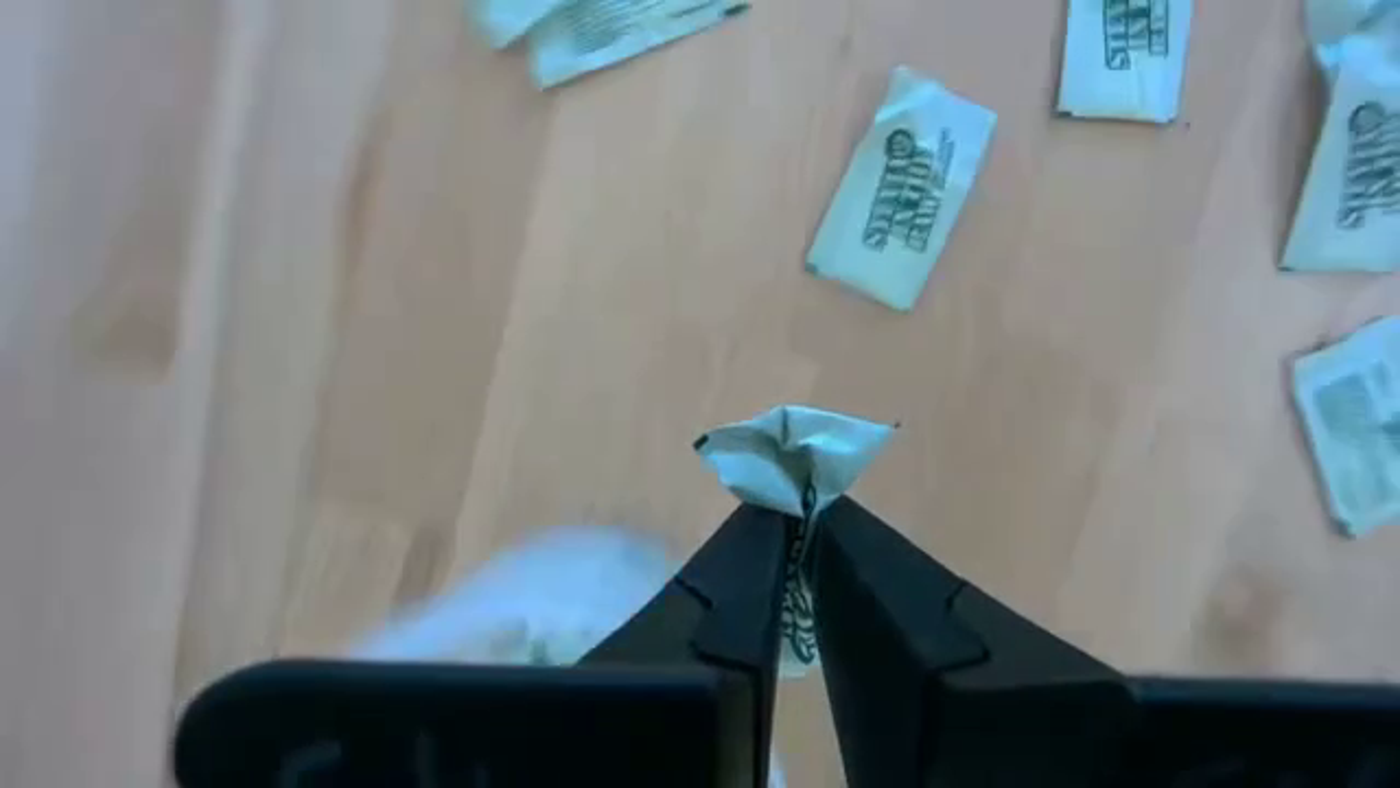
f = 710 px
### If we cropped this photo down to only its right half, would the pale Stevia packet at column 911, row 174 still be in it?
Yes

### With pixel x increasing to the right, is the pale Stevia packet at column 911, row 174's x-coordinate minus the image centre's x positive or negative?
Positive

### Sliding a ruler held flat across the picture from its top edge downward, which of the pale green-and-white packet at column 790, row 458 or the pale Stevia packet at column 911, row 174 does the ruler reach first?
The pale Stevia packet

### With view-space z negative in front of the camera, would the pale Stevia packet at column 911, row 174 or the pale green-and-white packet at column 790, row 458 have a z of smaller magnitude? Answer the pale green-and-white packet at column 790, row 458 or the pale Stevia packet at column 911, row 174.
The pale green-and-white packet

